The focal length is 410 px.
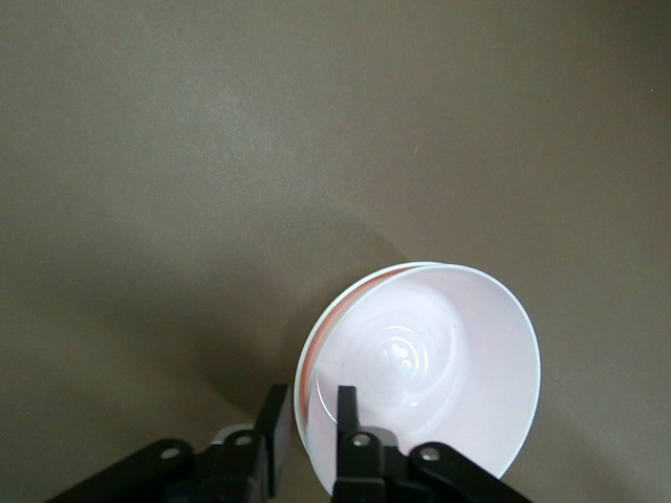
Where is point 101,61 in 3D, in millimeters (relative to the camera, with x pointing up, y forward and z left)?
(92, 190, 112)

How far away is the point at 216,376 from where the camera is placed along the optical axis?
0.209m

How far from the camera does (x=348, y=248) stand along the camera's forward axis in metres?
0.220

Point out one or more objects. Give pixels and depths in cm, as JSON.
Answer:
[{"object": "pink bowl", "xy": [419, 357], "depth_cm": 21.7}]

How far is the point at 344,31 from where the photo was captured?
0.213m

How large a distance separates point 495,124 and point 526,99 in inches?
1.02

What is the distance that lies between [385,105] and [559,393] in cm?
20.7

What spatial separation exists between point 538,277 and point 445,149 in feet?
0.319

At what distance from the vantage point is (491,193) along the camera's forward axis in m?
0.236

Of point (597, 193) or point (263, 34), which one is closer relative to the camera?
point (263, 34)

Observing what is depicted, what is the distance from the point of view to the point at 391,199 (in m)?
0.224

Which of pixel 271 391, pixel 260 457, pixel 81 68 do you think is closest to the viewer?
pixel 260 457

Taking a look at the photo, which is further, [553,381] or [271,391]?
[553,381]

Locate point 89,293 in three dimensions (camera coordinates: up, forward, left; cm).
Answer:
(-1.8, 19.4, 12.0)

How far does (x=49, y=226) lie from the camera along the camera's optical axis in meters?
0.189

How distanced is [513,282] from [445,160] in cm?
8.4

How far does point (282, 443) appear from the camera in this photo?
145mm

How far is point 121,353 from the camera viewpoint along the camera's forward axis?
0.652 ft
